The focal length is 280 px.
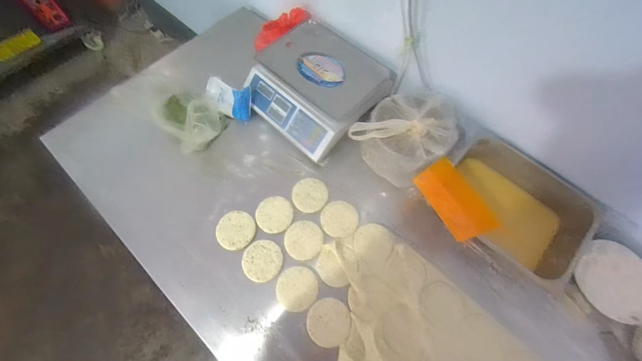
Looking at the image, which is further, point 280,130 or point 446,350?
point 280,130

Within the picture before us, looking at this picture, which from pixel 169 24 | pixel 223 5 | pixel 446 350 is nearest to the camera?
pixel 446 350

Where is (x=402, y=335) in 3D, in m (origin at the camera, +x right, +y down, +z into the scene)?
(0.178, 0.336, 0.608)

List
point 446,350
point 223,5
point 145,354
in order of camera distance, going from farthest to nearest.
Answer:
point 223,5 > point 145,354 > point 446,350

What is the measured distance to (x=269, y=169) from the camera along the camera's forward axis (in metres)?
0.790

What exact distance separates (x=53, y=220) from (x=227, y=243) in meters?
1.509

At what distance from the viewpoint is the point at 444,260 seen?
27.32 inches

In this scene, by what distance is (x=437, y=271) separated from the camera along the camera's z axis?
681 millimetres

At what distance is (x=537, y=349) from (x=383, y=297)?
0.349 metres

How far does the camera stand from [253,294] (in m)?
0.649

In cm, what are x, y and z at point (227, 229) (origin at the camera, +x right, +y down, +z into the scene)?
(-23.8, 12.4, 71.0)

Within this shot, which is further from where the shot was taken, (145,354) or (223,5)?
(223,5)

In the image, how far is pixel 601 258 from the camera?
2.093 feet

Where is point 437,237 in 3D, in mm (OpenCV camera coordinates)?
(301, 146, 721)

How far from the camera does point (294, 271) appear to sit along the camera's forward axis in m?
0.668

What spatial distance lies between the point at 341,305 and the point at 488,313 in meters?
0.339

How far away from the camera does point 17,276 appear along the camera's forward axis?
1.396 metres

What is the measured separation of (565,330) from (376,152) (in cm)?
57.8

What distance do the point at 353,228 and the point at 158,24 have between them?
2328mm

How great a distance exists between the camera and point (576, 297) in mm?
629

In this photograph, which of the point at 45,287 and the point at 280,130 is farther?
the point at 45,287

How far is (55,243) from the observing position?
4.915 ft

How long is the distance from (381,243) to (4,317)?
1844mm
